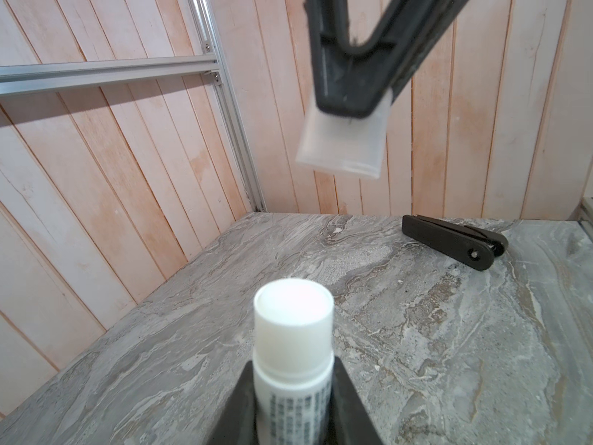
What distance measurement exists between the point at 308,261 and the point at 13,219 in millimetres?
463

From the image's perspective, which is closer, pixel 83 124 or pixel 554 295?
pixel 554 295

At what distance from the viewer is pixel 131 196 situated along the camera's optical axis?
497 millimetres

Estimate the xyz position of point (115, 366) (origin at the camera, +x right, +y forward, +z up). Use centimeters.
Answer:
(-27.4, 36.7, -20.4)

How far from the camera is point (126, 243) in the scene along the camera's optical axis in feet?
1.597

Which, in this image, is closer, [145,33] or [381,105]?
[381,105]

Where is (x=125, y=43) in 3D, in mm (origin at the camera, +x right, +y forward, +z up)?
(-332, 488, 324)

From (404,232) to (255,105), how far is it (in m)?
0.480

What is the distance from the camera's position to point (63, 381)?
365mm

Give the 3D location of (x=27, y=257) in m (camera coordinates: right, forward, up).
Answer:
(-0.409, 0.369, -0.050)

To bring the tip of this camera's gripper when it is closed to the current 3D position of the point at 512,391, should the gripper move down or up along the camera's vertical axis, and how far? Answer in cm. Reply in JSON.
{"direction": "down", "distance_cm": 9.8}

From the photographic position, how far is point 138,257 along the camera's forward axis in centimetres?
50.6

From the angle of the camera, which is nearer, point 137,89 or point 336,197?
point 137,89

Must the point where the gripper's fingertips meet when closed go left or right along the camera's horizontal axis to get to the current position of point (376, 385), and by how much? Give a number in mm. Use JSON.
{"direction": "right", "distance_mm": 90}

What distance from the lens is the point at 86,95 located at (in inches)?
17.09

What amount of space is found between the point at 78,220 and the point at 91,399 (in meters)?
0.268

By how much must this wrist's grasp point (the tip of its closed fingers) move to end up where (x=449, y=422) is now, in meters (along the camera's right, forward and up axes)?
(0.144, 0.135, -0.120)

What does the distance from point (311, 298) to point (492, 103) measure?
571mm

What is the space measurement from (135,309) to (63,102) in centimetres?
35.7

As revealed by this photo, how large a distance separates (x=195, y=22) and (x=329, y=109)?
72.9 centimetres

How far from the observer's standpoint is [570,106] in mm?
424

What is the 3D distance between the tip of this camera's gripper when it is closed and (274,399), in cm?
2.2

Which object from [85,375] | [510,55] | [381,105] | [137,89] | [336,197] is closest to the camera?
[381,105]

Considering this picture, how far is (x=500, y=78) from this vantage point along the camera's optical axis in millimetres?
447

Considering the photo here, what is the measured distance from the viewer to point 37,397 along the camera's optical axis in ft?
1.142

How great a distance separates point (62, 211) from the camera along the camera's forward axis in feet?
1.332

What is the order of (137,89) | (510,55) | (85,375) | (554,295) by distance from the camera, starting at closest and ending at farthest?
(554,295) → (85,375) → (510,55) → (137,89)
